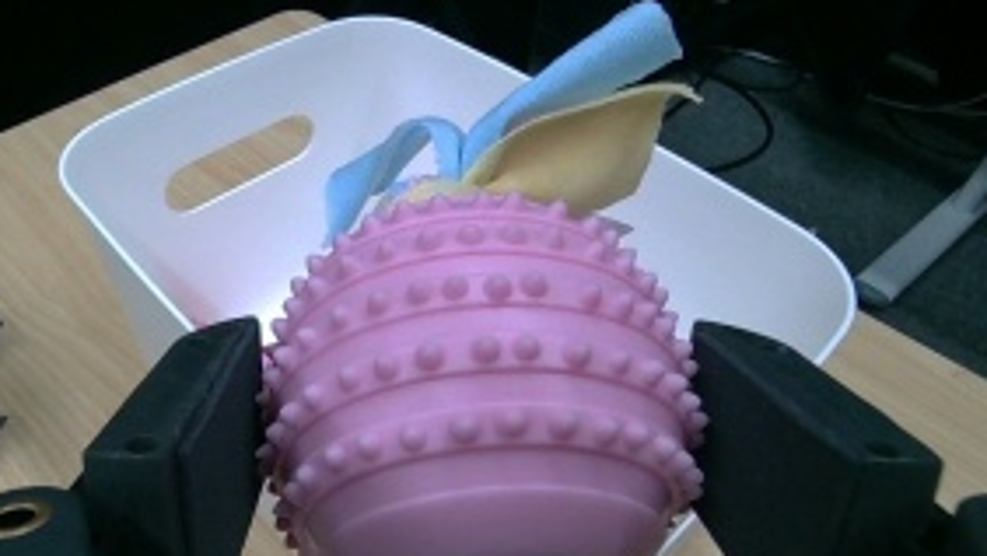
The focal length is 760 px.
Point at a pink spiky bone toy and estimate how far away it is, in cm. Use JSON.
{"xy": [488, 417], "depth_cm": 7.6}
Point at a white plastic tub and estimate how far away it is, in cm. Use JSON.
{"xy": [204, 264], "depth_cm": 38.0}
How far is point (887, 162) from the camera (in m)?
1.601
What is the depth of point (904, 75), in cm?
180.8
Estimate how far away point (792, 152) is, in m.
1.625
